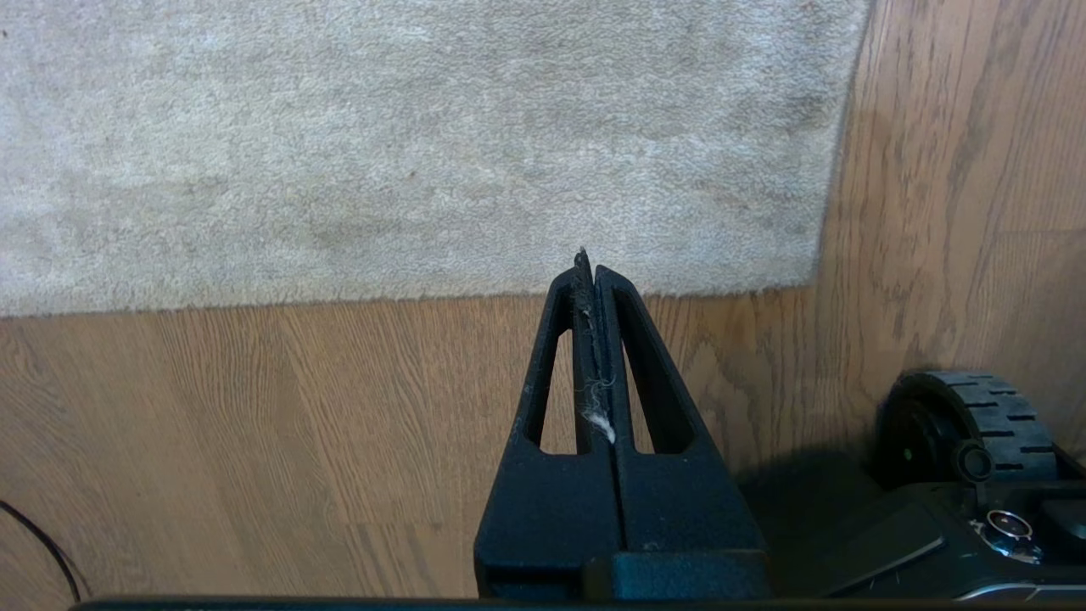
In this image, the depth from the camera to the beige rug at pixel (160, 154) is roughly 44.9 cm.
